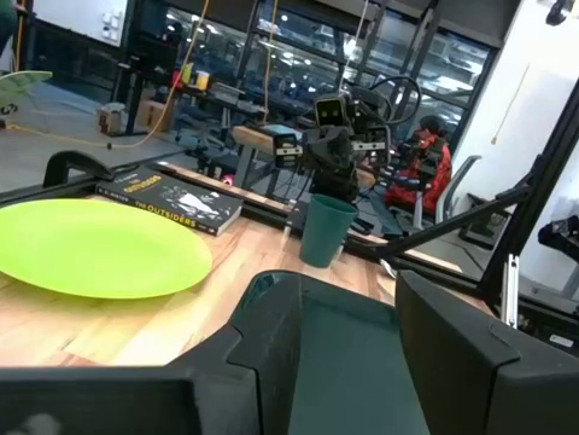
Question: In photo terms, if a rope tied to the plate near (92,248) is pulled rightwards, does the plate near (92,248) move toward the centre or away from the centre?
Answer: Toward the centre.

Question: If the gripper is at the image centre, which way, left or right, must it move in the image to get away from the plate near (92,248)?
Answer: Right.

